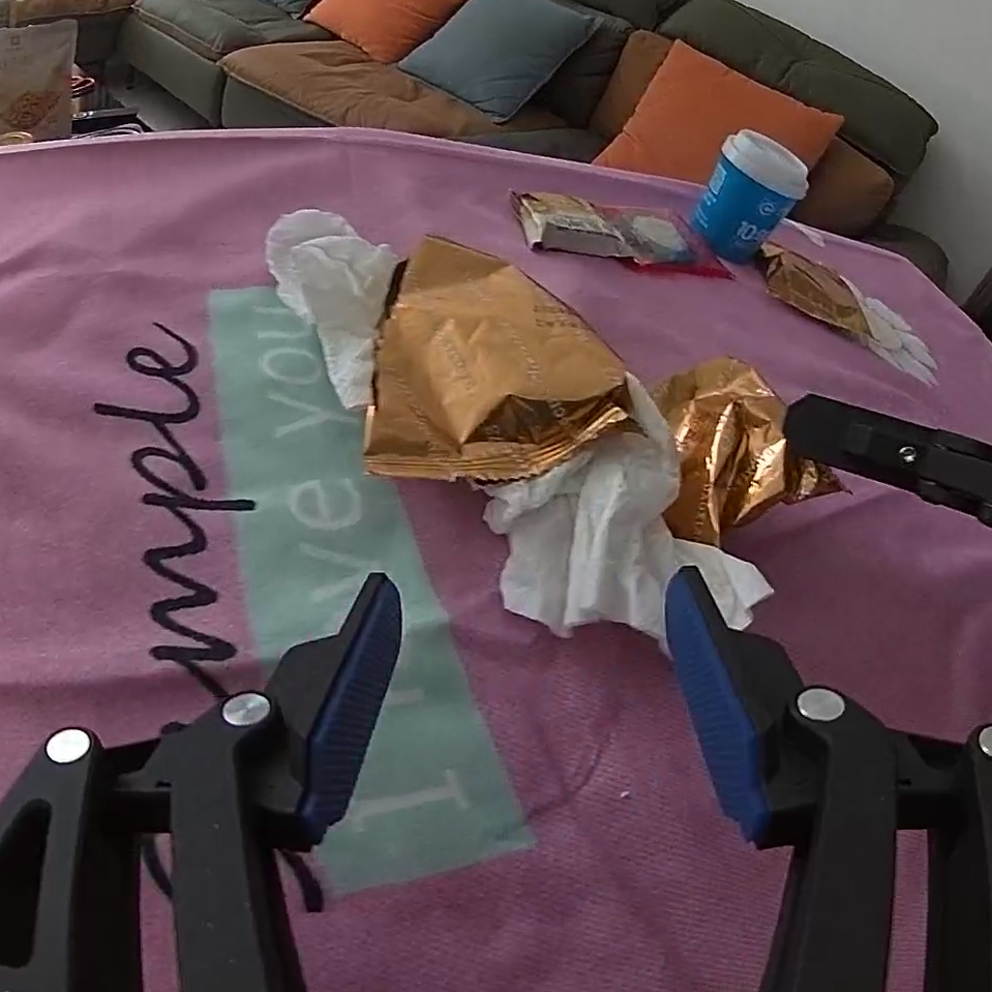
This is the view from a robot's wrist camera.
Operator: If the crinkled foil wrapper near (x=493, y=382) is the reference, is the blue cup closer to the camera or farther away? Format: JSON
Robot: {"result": "farther"}
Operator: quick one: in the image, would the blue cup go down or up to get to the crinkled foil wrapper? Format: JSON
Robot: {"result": "down"}
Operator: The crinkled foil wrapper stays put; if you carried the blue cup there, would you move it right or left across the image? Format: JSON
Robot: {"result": "left"}
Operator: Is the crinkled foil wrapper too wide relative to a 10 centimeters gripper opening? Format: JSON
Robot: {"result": false}
